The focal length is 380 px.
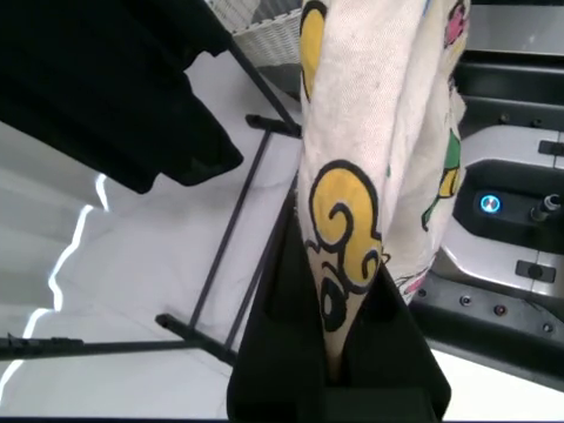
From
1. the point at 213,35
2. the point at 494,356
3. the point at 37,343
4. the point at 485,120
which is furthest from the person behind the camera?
the point at 37,343

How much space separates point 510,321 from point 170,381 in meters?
1.092

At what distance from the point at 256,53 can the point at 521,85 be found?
69.9cm

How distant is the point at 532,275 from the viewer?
298mm

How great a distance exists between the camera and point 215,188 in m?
1.335

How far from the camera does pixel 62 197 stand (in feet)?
4.541

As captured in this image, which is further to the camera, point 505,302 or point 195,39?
point 195,39

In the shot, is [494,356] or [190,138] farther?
[190,138]

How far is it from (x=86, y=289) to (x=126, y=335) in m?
0.266

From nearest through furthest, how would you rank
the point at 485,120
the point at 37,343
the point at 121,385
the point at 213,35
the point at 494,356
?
the point at 494,356, the point at 485,120, the point at 213,35, the point at 37,343, the point at 121,385

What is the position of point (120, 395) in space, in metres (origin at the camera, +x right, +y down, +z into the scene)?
(-0.517, 0.589, 1.206)

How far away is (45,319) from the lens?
141.2 centimetres

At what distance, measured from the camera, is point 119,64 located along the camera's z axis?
55.5 cm

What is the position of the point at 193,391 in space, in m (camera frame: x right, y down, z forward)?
(-0.263, 0.536, 1.123)

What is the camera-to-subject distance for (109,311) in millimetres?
1337

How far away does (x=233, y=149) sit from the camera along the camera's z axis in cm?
87.8

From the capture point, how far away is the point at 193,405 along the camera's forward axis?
1.108 metres

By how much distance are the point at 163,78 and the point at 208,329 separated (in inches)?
32.25

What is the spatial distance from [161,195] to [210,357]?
616 mm

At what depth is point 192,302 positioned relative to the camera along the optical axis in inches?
48.28

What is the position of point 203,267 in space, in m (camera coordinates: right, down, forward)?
(-0.256, 0.184, 1.250)

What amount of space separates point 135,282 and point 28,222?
0.428 meters
